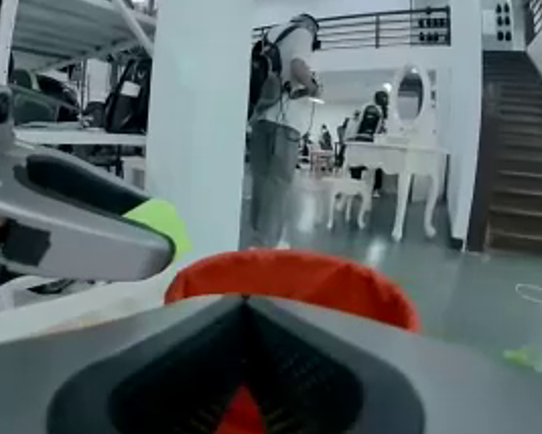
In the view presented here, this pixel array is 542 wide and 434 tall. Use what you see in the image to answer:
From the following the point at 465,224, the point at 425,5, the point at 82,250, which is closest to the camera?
the point at 82,250

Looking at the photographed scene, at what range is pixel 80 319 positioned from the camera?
1.408 feet

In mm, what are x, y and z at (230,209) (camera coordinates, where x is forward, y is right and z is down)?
(1032, -136, -22)

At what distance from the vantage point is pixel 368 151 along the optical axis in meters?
2.771

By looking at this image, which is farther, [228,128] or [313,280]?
[228,128]

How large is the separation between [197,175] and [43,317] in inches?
22.28

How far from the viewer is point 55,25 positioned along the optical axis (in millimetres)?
854

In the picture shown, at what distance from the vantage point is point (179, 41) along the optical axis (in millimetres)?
773

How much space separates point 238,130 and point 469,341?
1.312 m

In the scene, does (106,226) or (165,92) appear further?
(165,92)

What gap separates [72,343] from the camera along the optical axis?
0.067m

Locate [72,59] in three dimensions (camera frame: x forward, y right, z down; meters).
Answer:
(1.368, -1.131, -0.846)

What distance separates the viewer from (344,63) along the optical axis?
18.319 ft

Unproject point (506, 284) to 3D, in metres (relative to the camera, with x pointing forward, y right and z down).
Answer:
(1.668, 1.419, 0.470)

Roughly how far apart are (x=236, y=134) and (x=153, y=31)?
1.557ft

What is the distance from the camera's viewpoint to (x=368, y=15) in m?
5.322

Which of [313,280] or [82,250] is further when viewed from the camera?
[313,280]

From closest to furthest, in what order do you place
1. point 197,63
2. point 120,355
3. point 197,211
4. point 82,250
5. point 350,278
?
point 120,355, point 82,250, point 350,278, point 197,63, point 197,211

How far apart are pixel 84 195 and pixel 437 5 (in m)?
7.725

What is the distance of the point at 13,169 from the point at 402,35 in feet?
23.287

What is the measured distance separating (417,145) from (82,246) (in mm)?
2659

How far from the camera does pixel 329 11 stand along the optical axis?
544.2 centimetres

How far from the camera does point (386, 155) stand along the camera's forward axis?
2.532m
